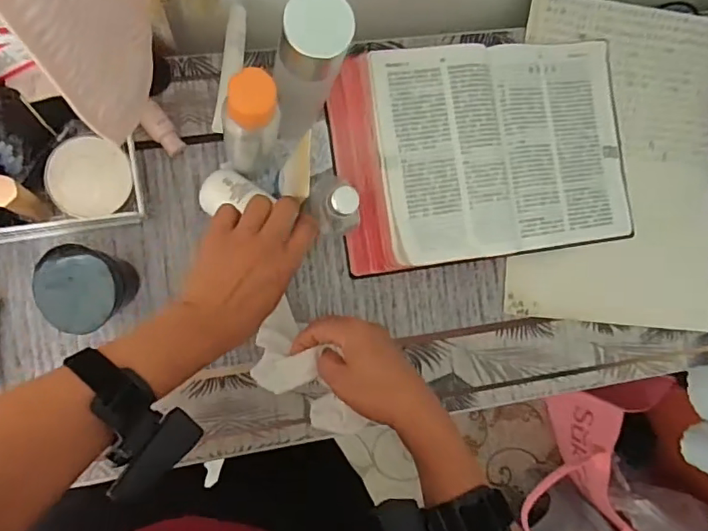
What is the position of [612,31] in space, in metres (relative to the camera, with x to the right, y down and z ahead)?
(0.285, -0.260, 0.616)

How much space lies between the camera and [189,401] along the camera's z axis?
506 mm

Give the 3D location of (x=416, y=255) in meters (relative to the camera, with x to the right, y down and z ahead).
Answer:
(0.058, -0.009, 0.508)

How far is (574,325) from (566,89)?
256 millimetres

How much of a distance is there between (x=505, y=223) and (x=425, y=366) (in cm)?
16.9

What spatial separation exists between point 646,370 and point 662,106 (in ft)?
0.973

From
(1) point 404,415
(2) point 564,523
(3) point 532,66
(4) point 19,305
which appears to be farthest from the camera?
(2) point 564,523

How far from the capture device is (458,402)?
22.36 inches

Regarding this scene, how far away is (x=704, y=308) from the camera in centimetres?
63.6

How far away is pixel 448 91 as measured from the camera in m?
0.539

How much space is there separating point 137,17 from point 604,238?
20.17 inches

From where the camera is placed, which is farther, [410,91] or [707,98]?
[707,98]

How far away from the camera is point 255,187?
19.12 inches

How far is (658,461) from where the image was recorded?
1.276 meters

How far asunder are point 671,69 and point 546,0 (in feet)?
0.545

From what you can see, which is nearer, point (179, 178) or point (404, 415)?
point (404, 415)

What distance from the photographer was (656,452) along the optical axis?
1280mm

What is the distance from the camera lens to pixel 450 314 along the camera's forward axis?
571mm

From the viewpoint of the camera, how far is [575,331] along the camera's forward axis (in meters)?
0.605

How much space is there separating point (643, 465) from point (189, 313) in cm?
130.3

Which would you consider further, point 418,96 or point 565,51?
point 565,51

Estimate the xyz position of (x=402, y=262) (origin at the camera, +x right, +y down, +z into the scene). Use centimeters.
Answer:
(4.5, -0.3, 51.6)

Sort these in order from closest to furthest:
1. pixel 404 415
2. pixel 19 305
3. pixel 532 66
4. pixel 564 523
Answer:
pixel 404 415 < pixel 19 305 < pixel 532 66 < pixel 564 523
